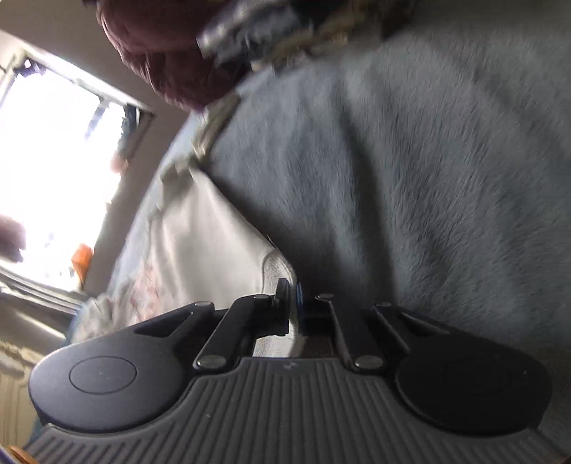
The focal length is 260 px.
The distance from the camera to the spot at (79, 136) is 1.75 meters.
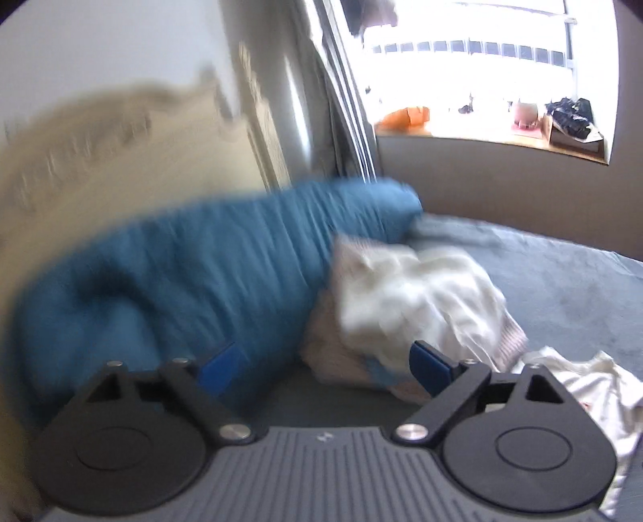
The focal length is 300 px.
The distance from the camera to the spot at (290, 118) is 1.41 meters.
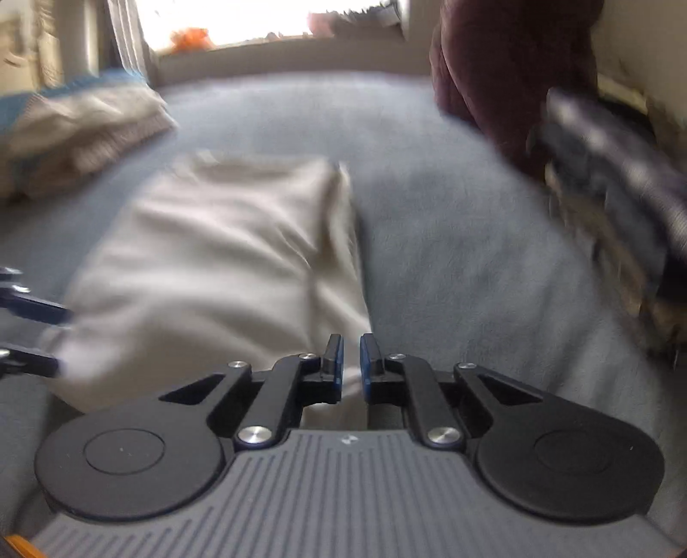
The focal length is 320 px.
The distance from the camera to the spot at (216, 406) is 0.06 meters.
